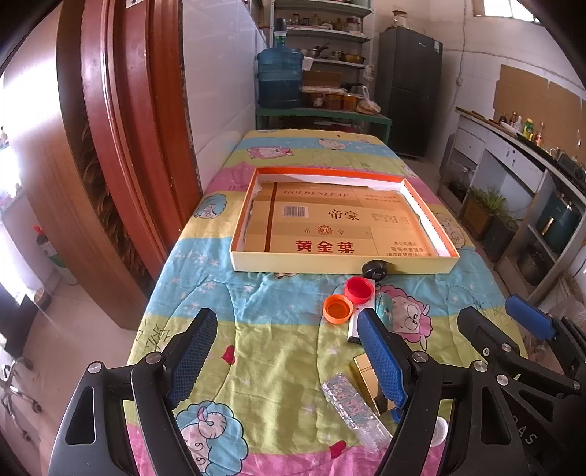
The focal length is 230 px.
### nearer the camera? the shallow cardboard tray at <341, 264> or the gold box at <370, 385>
the gold box

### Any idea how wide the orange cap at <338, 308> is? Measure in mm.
around 32 mm

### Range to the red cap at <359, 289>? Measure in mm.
around 228 mm

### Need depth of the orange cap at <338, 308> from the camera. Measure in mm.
around 225 mm

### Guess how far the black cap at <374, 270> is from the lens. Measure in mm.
around 240 mm

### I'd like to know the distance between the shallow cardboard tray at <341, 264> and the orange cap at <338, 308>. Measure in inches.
around 2.1 in

